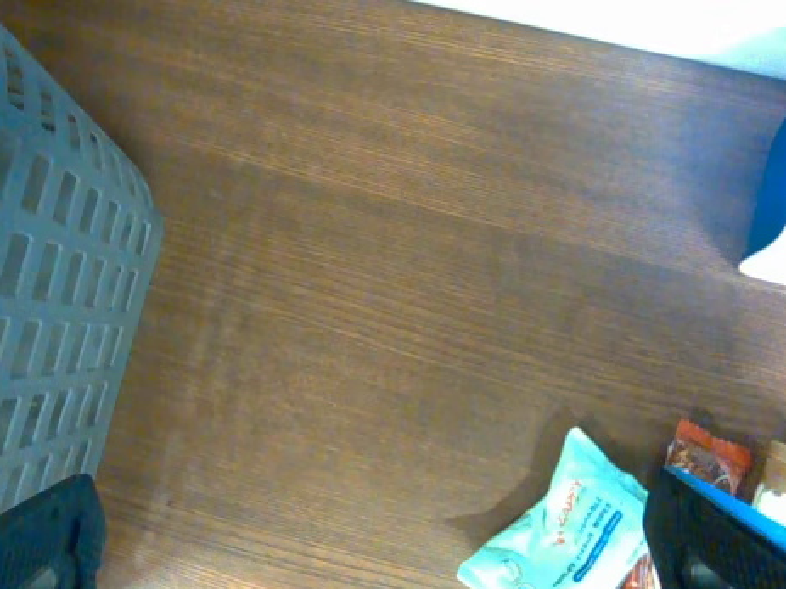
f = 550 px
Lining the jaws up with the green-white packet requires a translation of 11.1 centimetres to the right and 21.9 centimetres down.
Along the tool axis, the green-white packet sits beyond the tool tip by 16.7 centimetres.
